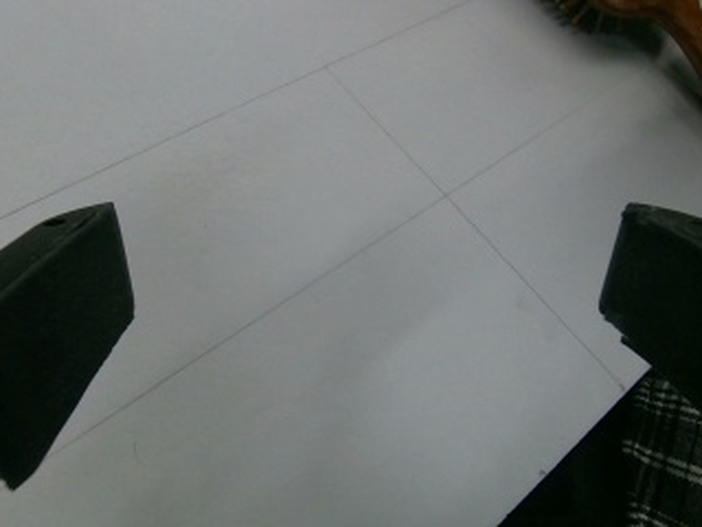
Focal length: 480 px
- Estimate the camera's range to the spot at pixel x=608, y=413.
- roughly 18.9 cm
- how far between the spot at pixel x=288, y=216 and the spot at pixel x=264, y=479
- roughly 10.3 cm
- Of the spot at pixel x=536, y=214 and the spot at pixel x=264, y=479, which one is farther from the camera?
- the spot at pixel x=536, y=214
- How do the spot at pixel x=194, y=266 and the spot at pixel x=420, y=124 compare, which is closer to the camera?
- the spot at pixel x=194, y=266
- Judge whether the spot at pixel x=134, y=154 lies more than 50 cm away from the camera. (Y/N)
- N
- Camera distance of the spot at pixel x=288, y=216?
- roughly 20.2 cm
